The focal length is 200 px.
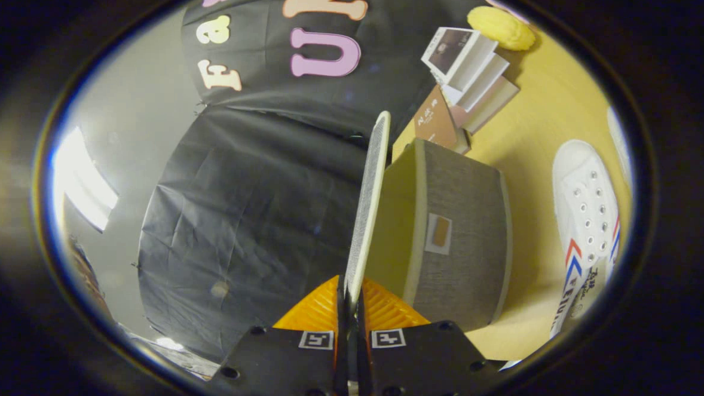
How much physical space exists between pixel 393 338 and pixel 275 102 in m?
1.175

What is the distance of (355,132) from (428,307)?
101.8 centimetres

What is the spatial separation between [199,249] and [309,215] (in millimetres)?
638

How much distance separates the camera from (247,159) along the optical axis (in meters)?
0.947

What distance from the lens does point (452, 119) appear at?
0.373 m

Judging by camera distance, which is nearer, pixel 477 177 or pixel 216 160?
pixel 477 177

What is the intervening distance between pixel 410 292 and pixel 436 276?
31 millimetres

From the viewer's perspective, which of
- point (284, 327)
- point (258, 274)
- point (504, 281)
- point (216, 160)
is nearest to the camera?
point (284, 327)

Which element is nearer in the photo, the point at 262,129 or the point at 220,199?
the point at 220,199

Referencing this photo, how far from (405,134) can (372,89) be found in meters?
0.280

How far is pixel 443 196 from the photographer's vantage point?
0.186 m

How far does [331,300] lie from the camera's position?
10.1 cm

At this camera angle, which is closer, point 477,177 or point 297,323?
point 297,323

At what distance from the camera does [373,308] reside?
0.092 meters

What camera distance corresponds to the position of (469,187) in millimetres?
203

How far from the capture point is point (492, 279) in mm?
175

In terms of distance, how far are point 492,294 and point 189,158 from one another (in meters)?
1.438

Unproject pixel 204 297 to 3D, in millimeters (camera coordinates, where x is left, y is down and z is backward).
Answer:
(770, 592, -664)

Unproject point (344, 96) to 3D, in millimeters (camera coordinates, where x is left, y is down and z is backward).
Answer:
(34, -552, -813)

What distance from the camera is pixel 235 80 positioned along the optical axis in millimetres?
746

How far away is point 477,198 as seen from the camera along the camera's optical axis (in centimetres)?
20.3

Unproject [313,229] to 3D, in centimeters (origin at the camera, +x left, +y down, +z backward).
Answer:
(17.9, 16.5, -88.6)

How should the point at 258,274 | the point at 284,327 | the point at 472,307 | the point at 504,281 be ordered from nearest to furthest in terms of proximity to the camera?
the point at 284,327
the point at 472,307
the point at 504,281
the point at 258,274
